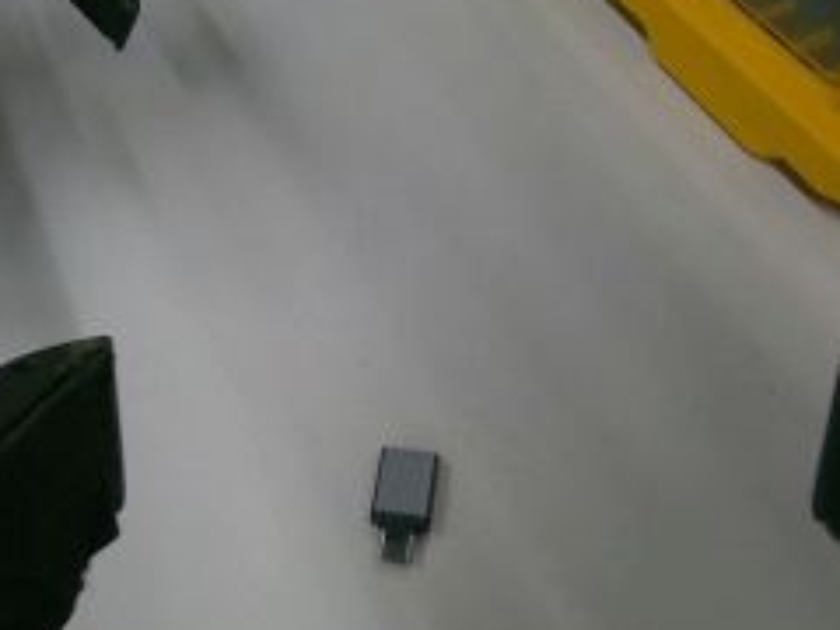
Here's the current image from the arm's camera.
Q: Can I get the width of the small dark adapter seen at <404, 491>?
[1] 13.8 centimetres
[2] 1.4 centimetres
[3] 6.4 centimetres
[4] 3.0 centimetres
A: 2
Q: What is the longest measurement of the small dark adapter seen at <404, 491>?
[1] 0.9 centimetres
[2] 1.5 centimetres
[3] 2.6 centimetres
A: 3
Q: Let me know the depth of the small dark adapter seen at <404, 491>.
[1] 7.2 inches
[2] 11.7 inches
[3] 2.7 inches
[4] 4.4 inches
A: 1
